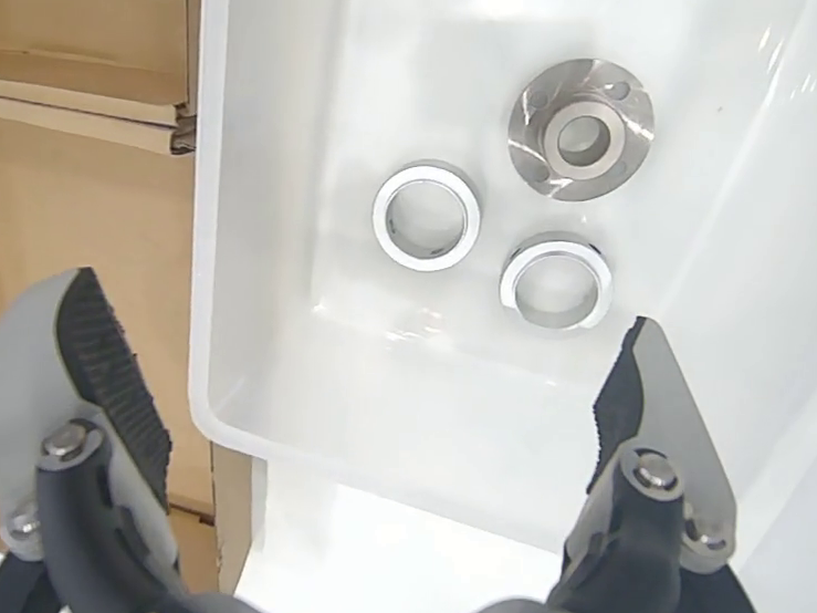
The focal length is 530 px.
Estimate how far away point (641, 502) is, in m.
0.076
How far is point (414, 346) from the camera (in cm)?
28.0
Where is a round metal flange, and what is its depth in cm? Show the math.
Pixel: (580, 126)
Endpoints: (509, 130), (653, 130)
Apparent size = 653 - 509 = 144 px
True size ~ 5.5 cm
Distance from the camera = focal length * true size / apparent size = 530 * 5.5 / 144 = 20.2 cm
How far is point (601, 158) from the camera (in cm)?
19.8
